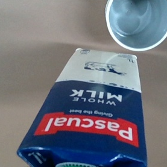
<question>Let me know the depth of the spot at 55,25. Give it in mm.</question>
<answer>376</answer>
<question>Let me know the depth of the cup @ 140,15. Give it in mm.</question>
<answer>360</answer>
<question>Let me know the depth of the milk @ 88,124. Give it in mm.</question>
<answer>121</answer>
